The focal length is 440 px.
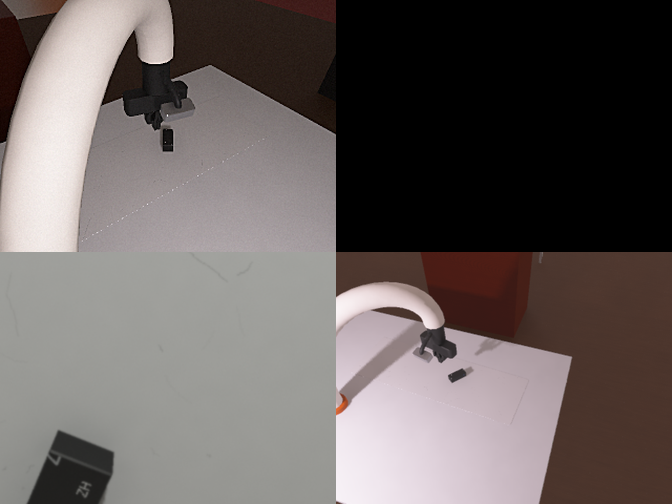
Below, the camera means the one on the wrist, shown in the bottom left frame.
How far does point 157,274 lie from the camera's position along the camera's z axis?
0.606ft

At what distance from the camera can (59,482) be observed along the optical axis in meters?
0.178

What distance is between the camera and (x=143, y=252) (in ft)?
0.597

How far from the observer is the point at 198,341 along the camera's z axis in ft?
0.634

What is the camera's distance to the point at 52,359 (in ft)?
0.621

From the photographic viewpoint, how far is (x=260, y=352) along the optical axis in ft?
0.646

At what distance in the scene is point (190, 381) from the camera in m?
0.198

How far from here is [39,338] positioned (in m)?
0.187
